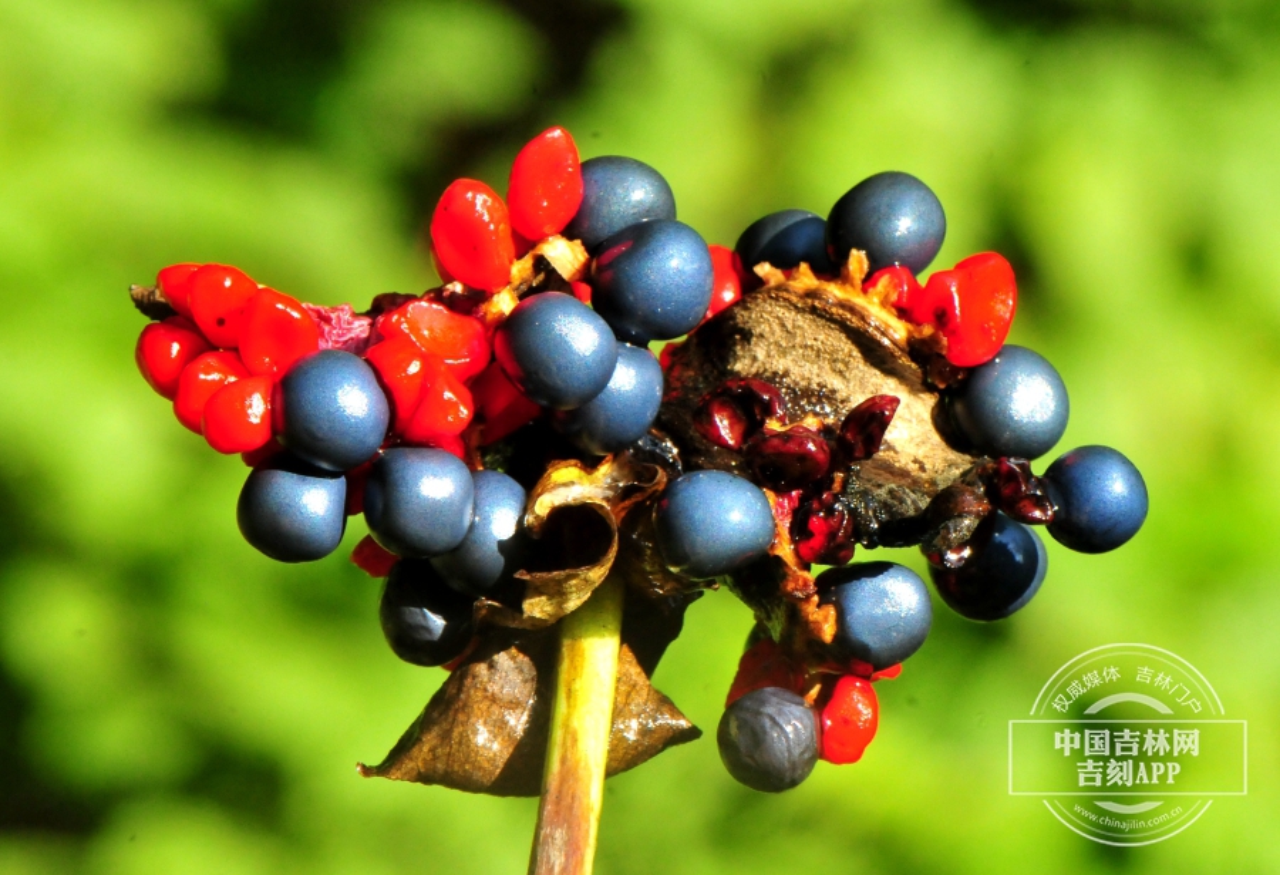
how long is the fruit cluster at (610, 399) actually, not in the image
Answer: 64 millimetres
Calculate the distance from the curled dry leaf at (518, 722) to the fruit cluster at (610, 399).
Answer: 24 millimetres
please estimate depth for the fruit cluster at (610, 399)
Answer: 110 millimetres
